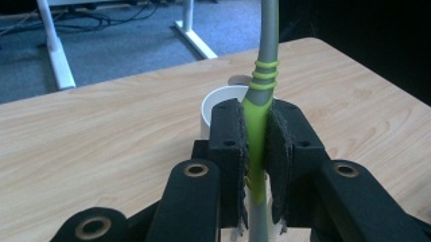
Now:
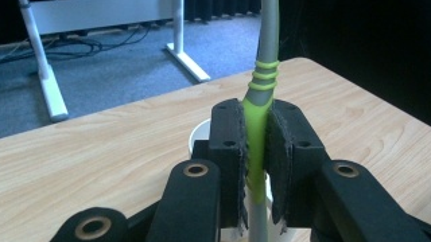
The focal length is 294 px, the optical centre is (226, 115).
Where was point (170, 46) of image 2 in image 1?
[179, 24]
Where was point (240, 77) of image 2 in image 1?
[250, 54]
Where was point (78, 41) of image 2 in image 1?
[87, 14]
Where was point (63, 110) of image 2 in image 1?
[72, 83]
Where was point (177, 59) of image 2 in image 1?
[185, 37]
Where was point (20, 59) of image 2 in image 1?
[29, 31]
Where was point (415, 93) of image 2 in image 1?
[424, 81]
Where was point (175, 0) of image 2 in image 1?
out of view
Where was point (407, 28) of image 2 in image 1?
[421, 15]
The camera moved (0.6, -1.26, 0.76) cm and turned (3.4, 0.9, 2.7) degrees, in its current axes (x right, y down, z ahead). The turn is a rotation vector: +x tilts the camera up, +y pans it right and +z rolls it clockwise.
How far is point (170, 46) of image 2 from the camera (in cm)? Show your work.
In image 1: (179, 24)
Lens distortion: small
With the camera's turn undone = (179, 24) rotated by (-3.4, -0.9, -2.7) degrees = (171, 45)
Disparity in x = 171 - 170 = 1 px, too small to triangulate
Depth ~ 190.6 cm
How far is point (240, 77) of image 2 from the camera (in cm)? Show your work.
In image 1: (250, 54)
Lens distortion: small
With the camera's turn undone = (250, 54) rotated by (-3.4, -0.9, -2.7) degrees = (243, 71)
Disparity in y = 71 - 77 = -6 px, too small to triangulate
Depth ~ 52.9 cm
